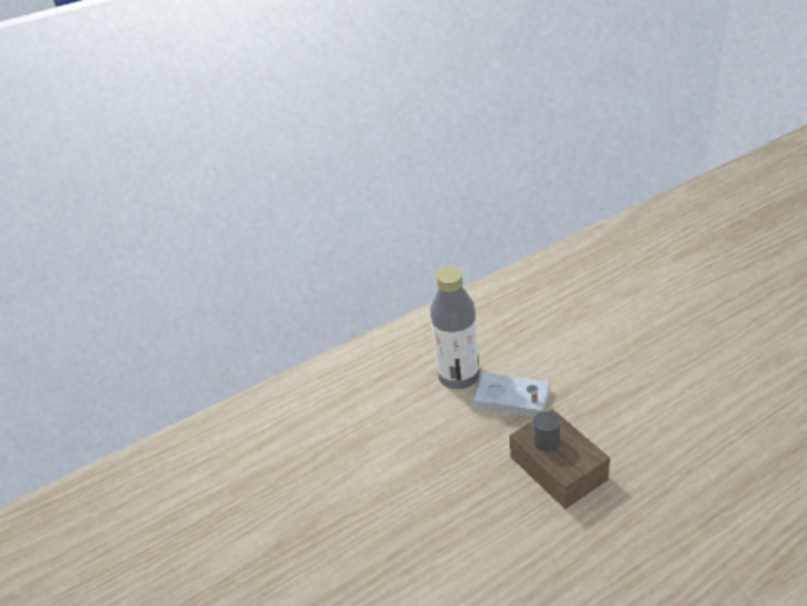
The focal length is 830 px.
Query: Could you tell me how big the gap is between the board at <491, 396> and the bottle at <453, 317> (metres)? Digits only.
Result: 0.008
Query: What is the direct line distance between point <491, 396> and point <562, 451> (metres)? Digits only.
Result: 0.140
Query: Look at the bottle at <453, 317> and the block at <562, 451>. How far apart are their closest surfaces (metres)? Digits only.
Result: 0.121
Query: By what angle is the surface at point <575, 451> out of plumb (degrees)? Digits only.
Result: 90
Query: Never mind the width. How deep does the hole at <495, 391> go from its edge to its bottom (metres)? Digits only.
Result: 0.004
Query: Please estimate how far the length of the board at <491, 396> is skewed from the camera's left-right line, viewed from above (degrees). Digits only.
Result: 19
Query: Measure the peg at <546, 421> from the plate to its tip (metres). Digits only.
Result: 0.033
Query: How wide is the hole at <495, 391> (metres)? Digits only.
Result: 0.024
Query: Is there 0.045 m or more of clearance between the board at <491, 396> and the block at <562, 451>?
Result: No
